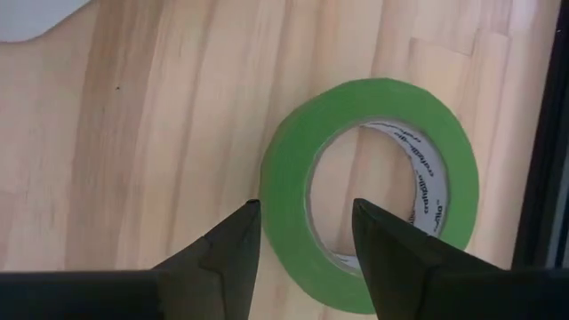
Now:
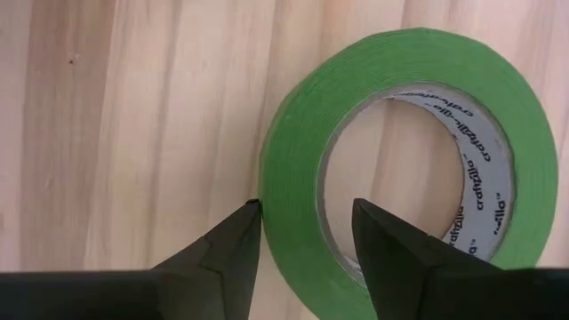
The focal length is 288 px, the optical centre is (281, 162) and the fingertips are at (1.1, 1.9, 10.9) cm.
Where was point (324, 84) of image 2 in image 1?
[314, 114]
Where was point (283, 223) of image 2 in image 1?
[277, 217]
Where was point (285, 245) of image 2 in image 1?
[282, 237]
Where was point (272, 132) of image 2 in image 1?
[273, 147]
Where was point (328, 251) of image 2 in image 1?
[314, 242]
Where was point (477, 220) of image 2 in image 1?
[424, 221]
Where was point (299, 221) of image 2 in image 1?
[292, 215]
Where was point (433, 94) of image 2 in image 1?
[393, 125]
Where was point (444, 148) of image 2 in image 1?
[402, 165]
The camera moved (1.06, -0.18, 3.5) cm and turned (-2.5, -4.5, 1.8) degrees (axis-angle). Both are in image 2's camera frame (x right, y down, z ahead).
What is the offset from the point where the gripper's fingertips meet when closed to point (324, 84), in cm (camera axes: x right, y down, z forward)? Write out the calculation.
Same point in image 1: (314, 114)
Lens distortion: small
With the camera's turn undone = (314, 114) rotated by (2.5, 4.5, -1.8) degrees = (336, 99)
Shift in y = 99 - 84 = 15 px
Pixels from centre = 99 - 162 = -63 px
Depth = (focal length · move down - pixels from centre · move ahead) / shift = (288 · (-0.18) - (-63) · 3.5) / 15 = (-51.84 - (-220.5)) / 15 = 168.66 / 15 = 11.2 cm
Right of the camera = (x - centre x) · depth / focal length = (324 - 281) · 11.2 / 288 = 1.7 cm
Down from the camera = (y - centre y) · depth / focal length = (84 - 162) · 11.2 / 288 = -3.0 cm
Offset = (right, down, depth) - fingertips = (1.7, -3.0, 11.2) - (1.1, 1.9, 10.9) = (0.6, -4.9, 0.3) cm
Between the fingers? no
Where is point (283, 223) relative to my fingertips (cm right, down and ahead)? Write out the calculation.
Same point in image 1: (277, 217)
Lens distortion: small
With the camera's turn undone = (277, 217) rotated by (2.5, 4.5, -1.8) degrees = (301, 204)
Shift in y = 204 - 223 = -19 px
Pixels from centre = 204 - 162 = 42 px
Depth = (focal length · move down - pixels from centre · move ahead) / shift = (288 · (-0.18) - 42 · 3.5) / (-19) = (-51.84 - 147) / (-19) = -198.84 / (-19) = 10.5 cm
Right of the camera = (x - centre x) · depth / focal length = (283 - 281) · 10.5 / 288 = 0.1 cm
Down from the camera = (y - centre y) · depth / focal length = (223 - 162) · 10.5 / 288 = 2.2 cm
Offset = (right, down, depth) - fingertips = (0.1, 2.2, 10.5) - (1.1, 1.9, 10.9) = (-1.0, 0.3, -0.4) cm
Between the fingers? yes
